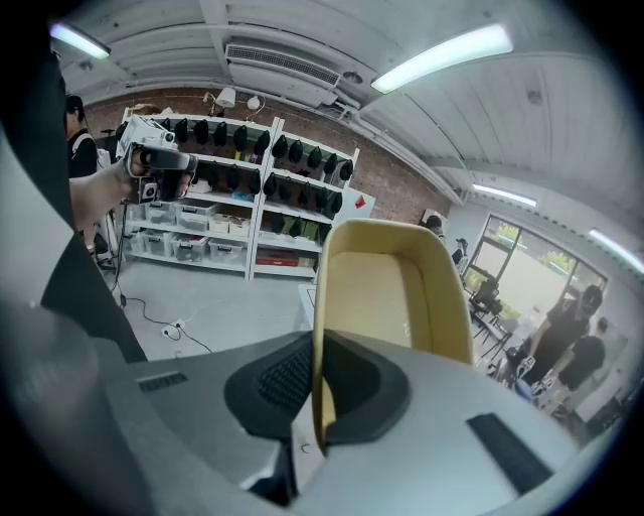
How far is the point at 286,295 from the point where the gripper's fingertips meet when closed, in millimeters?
1914

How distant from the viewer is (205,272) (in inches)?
68.15

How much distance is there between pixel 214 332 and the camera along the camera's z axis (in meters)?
1.126

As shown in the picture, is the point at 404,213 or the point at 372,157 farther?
the point at 404,213

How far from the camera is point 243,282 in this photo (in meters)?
1.843

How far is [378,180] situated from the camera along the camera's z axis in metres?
2.577

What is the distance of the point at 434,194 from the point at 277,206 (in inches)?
146.21

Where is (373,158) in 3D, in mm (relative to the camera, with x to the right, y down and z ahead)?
(951, -1734, 2355)

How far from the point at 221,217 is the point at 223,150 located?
37.37 inches

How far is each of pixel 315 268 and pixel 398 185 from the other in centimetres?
236.6

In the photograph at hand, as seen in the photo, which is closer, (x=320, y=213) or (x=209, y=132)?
(x=209, y=132)

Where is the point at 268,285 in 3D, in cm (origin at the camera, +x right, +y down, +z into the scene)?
(-70.5, 39.9, 197.1)

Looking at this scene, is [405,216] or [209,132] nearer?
[209,132]

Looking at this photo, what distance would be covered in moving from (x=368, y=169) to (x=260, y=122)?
6.233 feet

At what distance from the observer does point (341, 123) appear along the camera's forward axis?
6.097 ft

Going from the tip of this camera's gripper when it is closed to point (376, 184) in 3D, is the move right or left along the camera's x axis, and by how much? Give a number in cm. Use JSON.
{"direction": "right", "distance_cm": 106.7}

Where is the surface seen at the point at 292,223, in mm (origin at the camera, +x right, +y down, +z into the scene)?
(-386, -452, 2041)

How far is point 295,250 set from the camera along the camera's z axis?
2.558 metres

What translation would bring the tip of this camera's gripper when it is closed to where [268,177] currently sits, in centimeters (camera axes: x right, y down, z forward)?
(-55.5, -89.5, 137.8)

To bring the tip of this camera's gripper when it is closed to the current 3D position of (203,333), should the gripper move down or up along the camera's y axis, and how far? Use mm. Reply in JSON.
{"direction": "down", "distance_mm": 627}

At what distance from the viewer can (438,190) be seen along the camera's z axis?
3.103 meters

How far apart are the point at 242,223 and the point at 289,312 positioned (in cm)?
122.7

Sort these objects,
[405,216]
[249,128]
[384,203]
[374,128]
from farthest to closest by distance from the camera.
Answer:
[405,216]
[384,203]
[374,128]
[249,128]

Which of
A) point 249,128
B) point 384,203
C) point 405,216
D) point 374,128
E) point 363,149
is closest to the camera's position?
point 249,128

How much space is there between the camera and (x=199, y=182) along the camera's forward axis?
1320mm

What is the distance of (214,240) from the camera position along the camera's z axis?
1.690 metres

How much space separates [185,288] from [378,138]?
11.067ft
